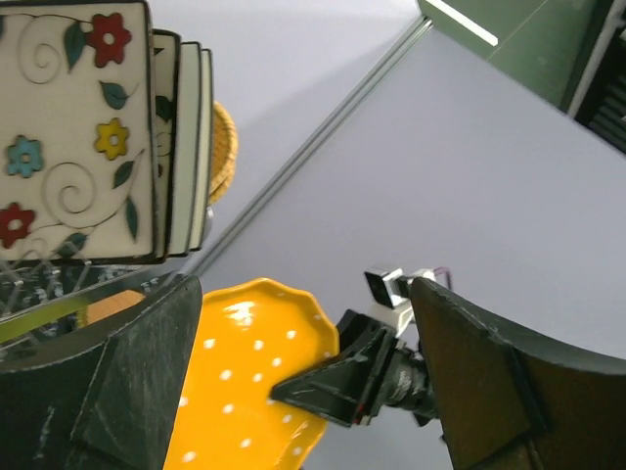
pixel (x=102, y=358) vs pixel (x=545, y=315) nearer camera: pixel (x=102, y=358)
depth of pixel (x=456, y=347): 10.6 centimeters
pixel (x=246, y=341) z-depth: 32.1 centimeters
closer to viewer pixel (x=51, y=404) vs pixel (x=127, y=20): pixel (x=51, y=404)
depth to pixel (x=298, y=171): 102.7 centimeters
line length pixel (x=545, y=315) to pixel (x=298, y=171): 66.0 centimeters
